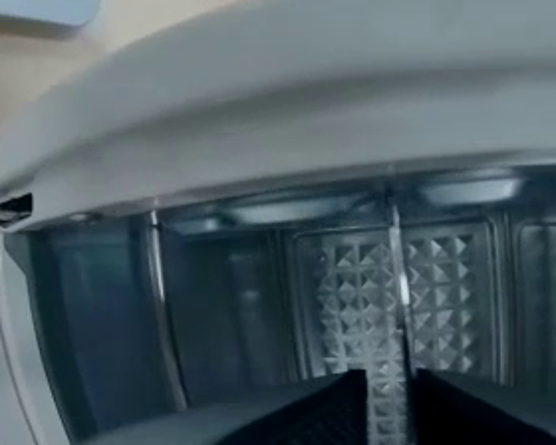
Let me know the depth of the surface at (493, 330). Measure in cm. 22.2 centimeters
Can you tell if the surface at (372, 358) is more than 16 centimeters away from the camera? Yes
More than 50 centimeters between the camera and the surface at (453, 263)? No
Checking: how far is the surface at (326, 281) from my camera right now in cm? 28.3 centimeters
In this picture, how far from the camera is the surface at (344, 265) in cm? 27.8 centimeters
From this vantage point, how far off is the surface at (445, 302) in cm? 24.2 centimeters
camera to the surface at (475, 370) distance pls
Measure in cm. 22.9 centimeters
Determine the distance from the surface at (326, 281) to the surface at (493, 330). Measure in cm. 17.0 centimeters
